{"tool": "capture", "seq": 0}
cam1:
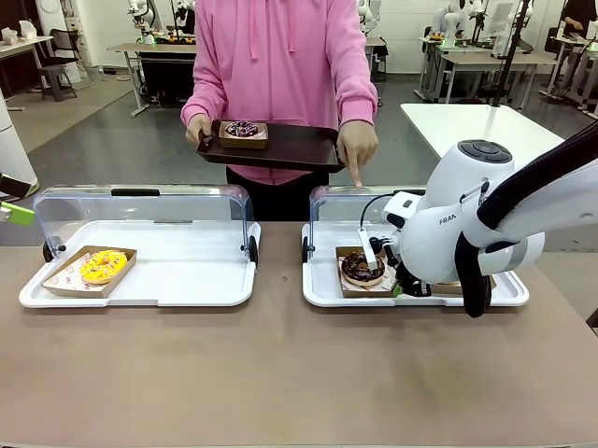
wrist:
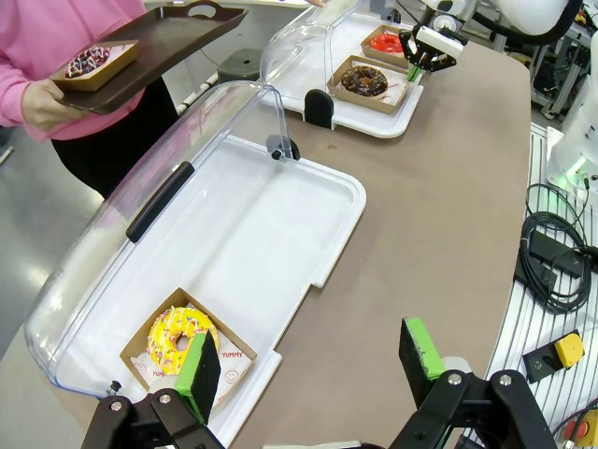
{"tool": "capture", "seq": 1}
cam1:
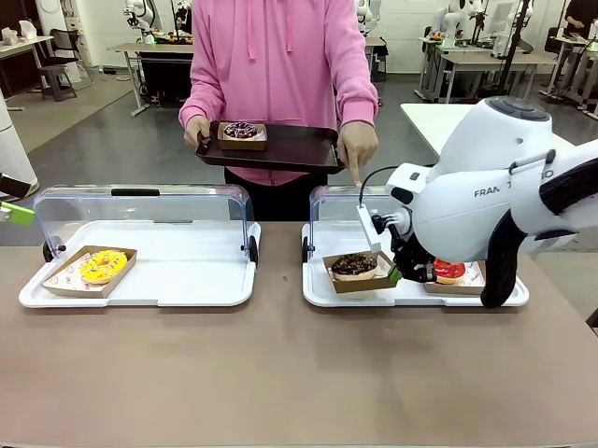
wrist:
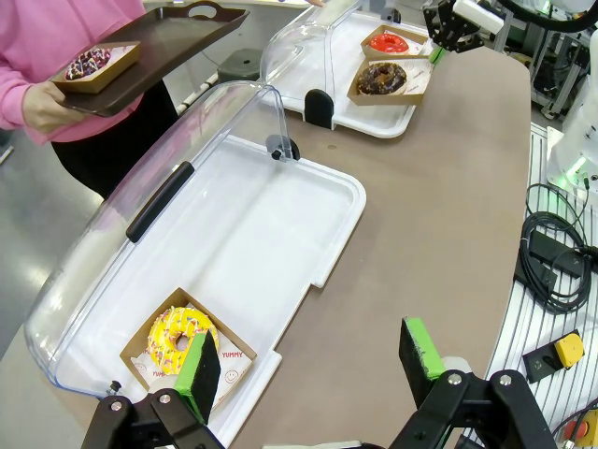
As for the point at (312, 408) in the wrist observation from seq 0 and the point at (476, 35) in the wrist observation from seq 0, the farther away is the point at (476, 35) in the wrist observation from seq 0.
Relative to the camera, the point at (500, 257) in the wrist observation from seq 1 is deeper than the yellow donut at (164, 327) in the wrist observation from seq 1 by 6.0 centimeters.
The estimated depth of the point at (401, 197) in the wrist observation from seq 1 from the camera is 51.5 centimeters.
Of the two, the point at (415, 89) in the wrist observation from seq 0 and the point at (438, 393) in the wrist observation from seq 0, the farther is the point at (415, 89) in the wrist observation from seq 0.
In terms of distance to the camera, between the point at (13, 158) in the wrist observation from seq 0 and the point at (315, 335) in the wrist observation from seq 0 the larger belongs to the point at (13, 158) in the wrist observation from seq 0.
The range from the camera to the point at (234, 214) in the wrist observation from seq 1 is 51.2 centimeters.
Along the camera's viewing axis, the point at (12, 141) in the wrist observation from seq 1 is 217.3 centimeters out.
